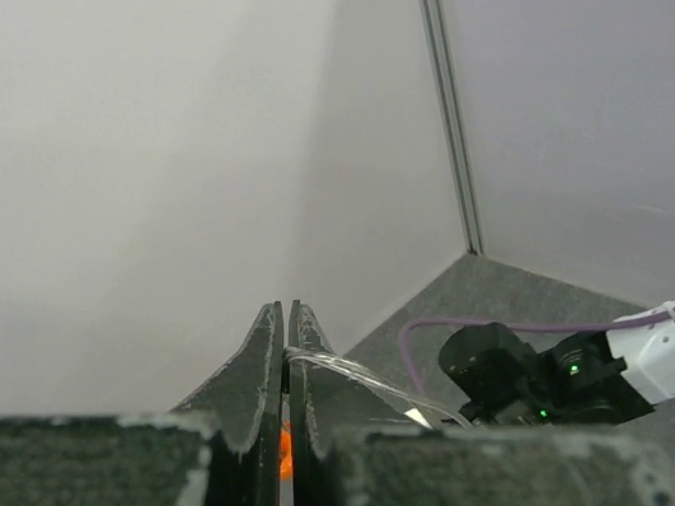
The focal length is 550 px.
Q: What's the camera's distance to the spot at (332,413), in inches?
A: About 3.1 inches from the camera.
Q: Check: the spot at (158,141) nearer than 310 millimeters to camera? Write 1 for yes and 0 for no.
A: 0
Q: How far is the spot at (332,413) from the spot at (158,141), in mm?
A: ~742 millimeters
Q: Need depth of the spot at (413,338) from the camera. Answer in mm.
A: The depth is 1070 millimeters.
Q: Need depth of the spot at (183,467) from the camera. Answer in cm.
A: 3.2 centimeters from the camera.
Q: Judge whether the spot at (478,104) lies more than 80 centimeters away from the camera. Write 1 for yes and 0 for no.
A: 1
